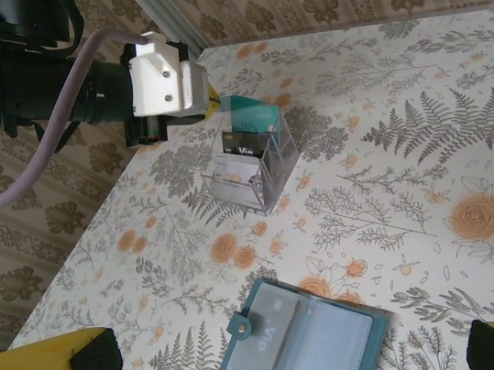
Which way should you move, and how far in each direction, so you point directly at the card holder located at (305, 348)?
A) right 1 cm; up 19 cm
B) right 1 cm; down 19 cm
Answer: B
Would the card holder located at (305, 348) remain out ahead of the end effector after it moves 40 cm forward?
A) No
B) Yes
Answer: A
